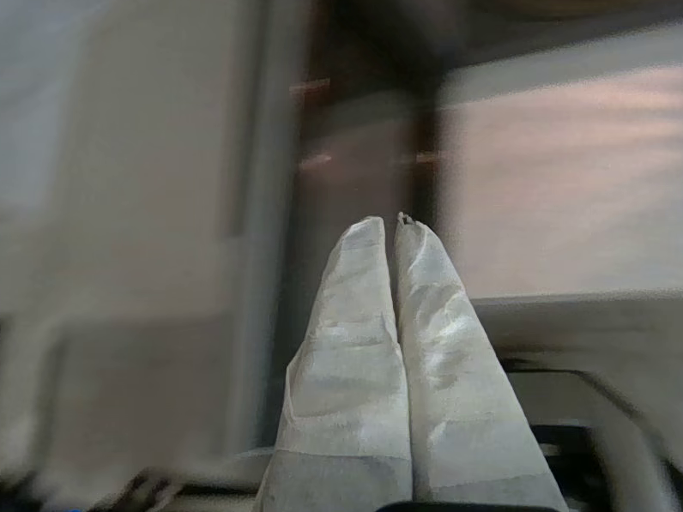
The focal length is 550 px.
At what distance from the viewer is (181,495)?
2.168 ft

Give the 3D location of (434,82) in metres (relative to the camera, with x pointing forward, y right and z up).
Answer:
(0.589, 0.098, 0.183)

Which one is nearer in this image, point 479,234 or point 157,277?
point 479,234

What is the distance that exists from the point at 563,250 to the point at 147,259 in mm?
585

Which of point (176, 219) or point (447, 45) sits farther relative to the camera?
point (176, 219)

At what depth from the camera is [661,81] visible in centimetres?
46.8

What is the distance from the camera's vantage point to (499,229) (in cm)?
52.8

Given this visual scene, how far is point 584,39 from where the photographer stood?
1.680ft

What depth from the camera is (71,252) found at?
3.088ft

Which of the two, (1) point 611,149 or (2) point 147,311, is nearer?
(1) point 611,149

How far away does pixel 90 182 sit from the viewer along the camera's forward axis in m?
0.934

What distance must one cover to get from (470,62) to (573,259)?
0.756 ft

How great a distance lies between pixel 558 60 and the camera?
0.522 metres

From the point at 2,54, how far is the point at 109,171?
376 millimetres

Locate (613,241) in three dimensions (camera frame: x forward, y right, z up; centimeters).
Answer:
(47.2, 23.1, 1.2)

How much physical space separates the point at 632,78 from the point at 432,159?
0.631 ft

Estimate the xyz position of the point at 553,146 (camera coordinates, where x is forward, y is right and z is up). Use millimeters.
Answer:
(510, 194, 100)

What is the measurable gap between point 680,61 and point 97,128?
0.853 metres

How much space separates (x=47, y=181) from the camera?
3.348 ft

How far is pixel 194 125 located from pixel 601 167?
546 millimetres

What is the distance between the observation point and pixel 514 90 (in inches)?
21.25
